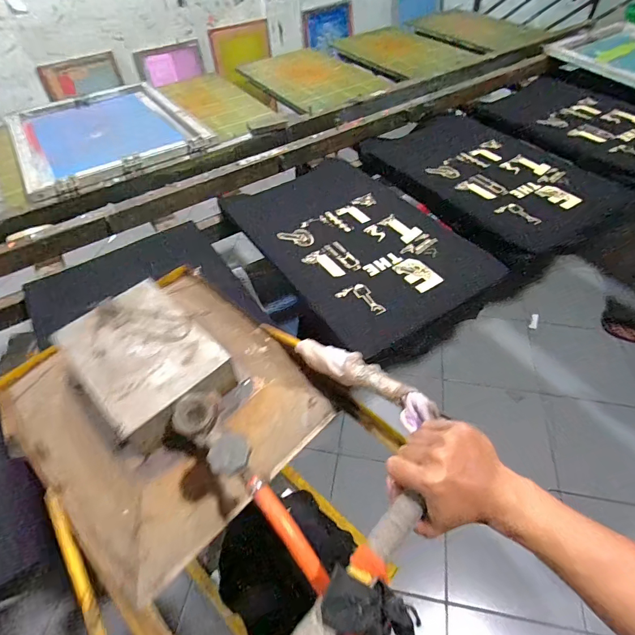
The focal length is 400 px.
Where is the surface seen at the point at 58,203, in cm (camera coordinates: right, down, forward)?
(-66.1, -29.1, 101.2)

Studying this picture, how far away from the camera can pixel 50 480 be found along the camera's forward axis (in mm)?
531

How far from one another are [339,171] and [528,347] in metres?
1.38

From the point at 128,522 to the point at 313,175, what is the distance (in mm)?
954

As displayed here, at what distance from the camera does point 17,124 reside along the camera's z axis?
1.33 metres

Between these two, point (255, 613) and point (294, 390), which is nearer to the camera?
point (294, 390)

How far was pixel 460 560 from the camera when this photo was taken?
4.037 ft

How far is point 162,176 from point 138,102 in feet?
1.90

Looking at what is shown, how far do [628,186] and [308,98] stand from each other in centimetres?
113.9

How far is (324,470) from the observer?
1486mm

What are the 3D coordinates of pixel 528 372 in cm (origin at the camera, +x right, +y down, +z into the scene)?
(101.2, 26.2, 190.5)

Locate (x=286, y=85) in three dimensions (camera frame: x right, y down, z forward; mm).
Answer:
(-127, -958, 1640)

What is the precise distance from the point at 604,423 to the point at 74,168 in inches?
82.21

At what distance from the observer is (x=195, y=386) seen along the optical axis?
18.83 inches

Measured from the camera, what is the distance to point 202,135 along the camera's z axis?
116.2 cm

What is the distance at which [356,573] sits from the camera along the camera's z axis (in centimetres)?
33.7

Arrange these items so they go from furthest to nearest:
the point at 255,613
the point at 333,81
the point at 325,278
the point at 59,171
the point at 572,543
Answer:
1. the point at 333,81
2. the point at 59,171
3. the point at 255,613
4. the point at 325,278
5. the point at 572,543

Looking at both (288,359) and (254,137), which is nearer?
(288,359)

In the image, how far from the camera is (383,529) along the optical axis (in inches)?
14.19

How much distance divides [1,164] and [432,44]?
176.5 centimetres

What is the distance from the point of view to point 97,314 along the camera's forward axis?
0.54 metres

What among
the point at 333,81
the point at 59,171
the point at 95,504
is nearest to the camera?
the point at 95,504

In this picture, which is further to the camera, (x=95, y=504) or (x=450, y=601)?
(x=450, y=601)
